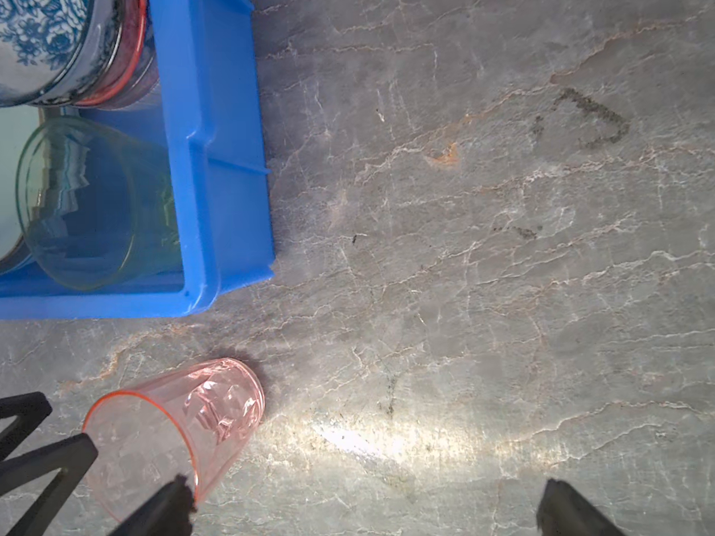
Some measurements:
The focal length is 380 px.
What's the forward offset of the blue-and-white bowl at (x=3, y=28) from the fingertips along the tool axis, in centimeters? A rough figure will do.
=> 18
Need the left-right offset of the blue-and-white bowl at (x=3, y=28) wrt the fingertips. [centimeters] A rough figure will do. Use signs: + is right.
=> -19
